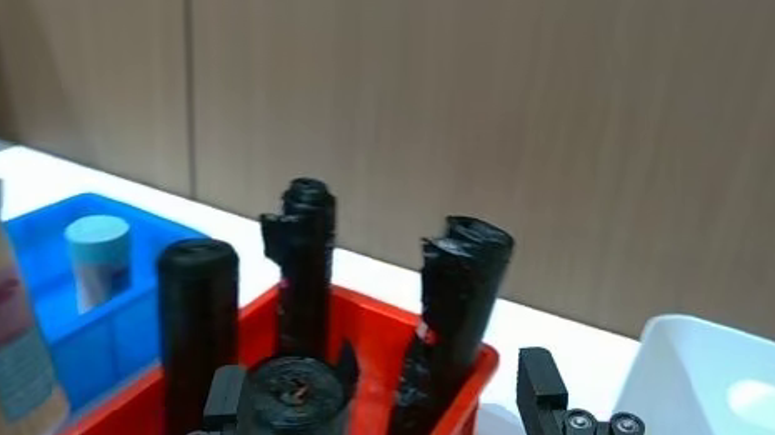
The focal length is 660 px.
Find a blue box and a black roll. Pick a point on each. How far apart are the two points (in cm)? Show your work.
Blue box: pixel (99, 345), depth ≈ 46.1 cm
Black roll: pixel (195, 269), depth ≈ 34.5 cm
Difference across the image ≈ 12.2 cm
Depth difference = 46.1 − 34.5 = 11.6 cm
Total distance = √(difference across the image² + depth difference²) = √(12.2² + 11.6²) = 16.8 cm
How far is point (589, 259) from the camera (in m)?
0.597
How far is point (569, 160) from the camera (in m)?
0.578
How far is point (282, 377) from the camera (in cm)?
26.9
